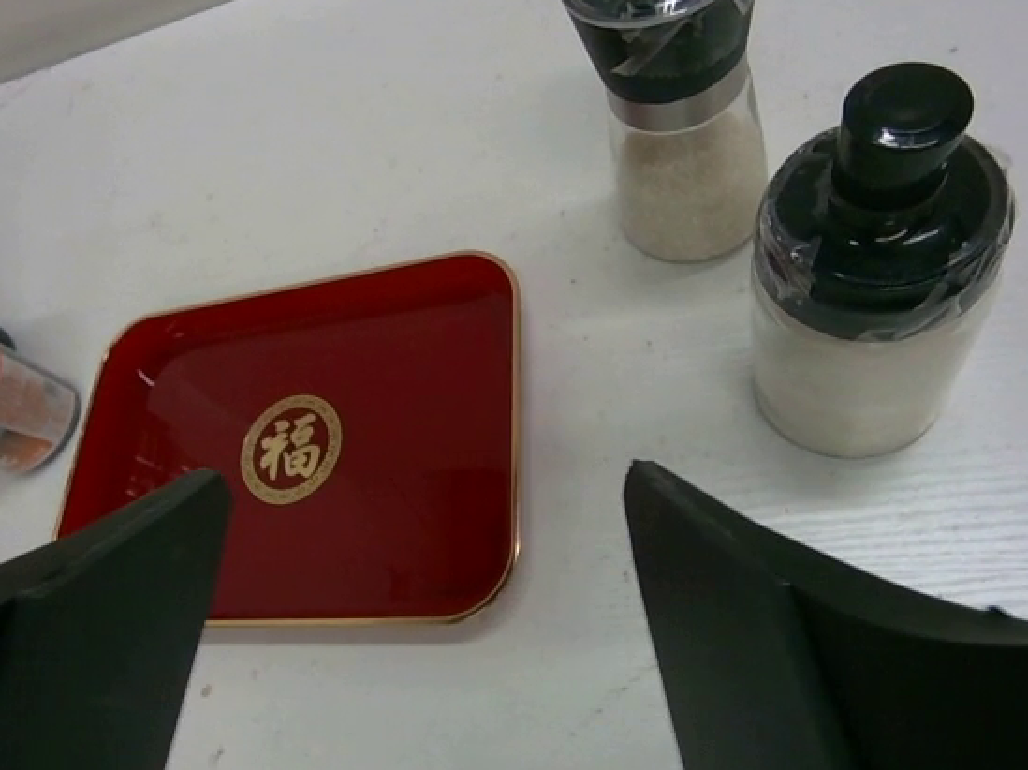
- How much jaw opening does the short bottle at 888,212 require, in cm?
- 6.0 centimetres
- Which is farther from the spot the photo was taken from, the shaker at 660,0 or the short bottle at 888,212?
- the shaker
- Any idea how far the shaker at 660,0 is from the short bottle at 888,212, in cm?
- 9.3 centimetres
